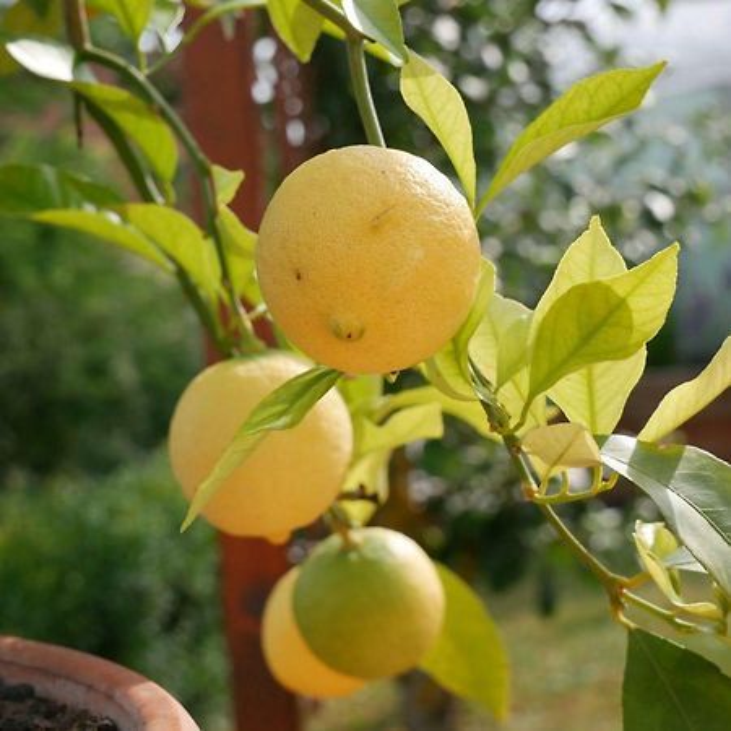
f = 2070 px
Please give distance of the green leaf at [598, 379] from the glossy green leaf at [574, 119].
A) 1.1cm
B) 7.8cm
C) 4.1cm
D) 2.1cm
Answer: B)
More than 5cm wide: is that true of the green leaf at [598, 379]?
A) No
B) Yes
Answer: A)
How long is the green leaf at [598, 379], measured along its longest visible side?
A) 1.8cm
B) 6.4cm
C) 3.4cm
Answer: B)
The ripe yellow lemon at [367, 259] or the small green lemon at [369, 603], farther from camera?
A) the small green lemon
B) the ripe yellow lemon
Answer: A)
width of the small green lemon at [369, 603]?
A) 2.0cm
B) 3.3cm
C) 5.4cm
Answer: C)
Estimate the ripe yellow lemon at [367, 259]'s real width, not how big it looks in the image.
A) 3.2cm
B) 6.3cm
C) 1.6cm
Answer: B)
Guess the length of the glossy green leaf at [574, 119].
A) 11.7cm
B) 6.9cm
C) 4.0cm
Answer: B)
